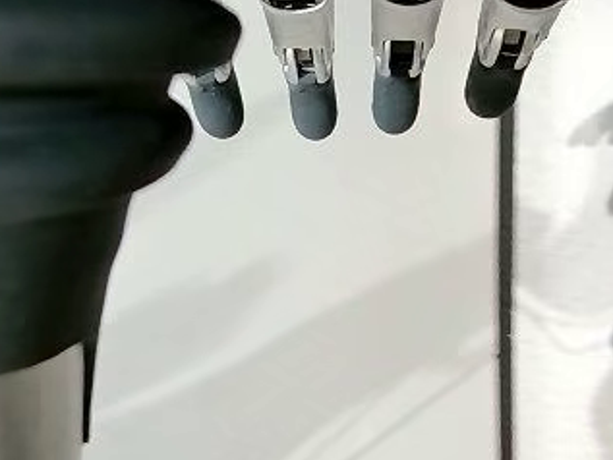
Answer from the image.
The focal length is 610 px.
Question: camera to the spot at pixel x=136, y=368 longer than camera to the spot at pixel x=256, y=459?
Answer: no

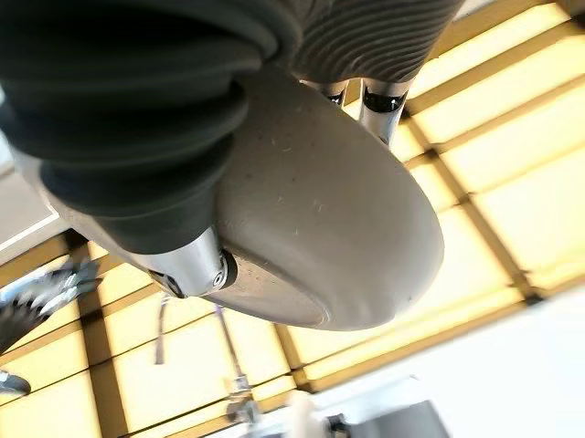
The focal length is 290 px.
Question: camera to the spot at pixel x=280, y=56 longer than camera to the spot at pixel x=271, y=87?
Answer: no

